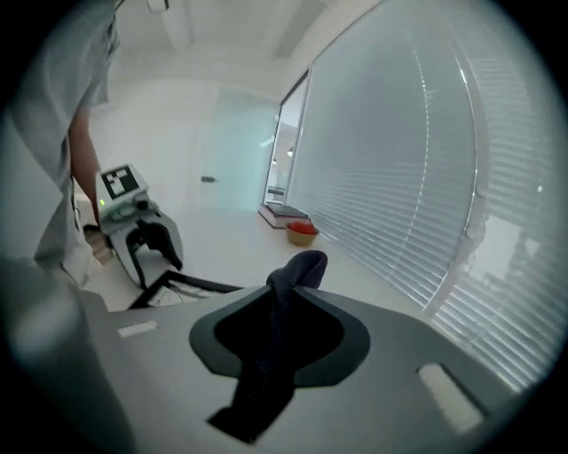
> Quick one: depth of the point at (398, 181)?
About 31.7 cm
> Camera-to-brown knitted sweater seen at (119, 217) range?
Not in view
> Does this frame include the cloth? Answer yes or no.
Yes
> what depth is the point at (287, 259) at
About 31.7 cm
